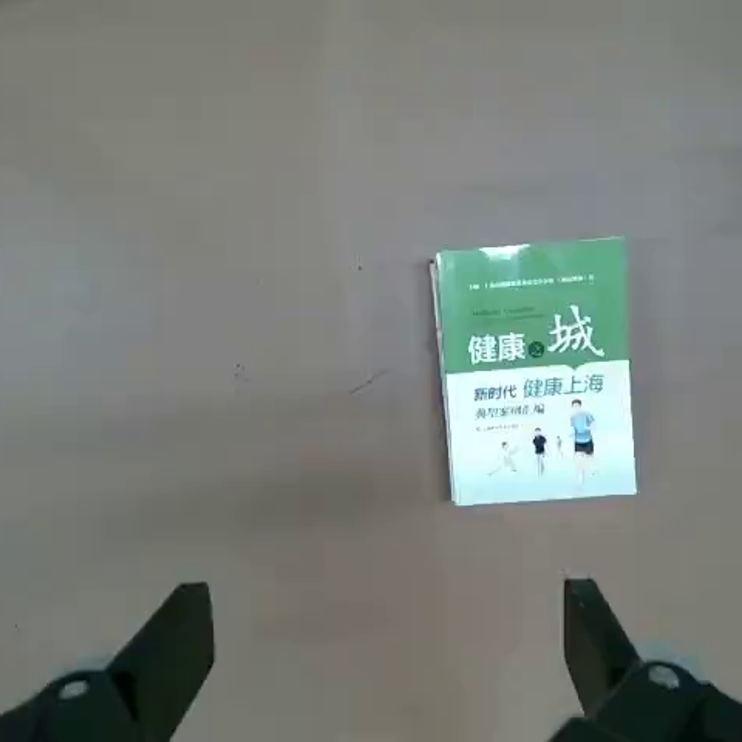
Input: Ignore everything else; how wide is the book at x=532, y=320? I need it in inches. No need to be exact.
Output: 7in
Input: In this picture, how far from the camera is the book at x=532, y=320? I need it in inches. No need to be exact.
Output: 22in
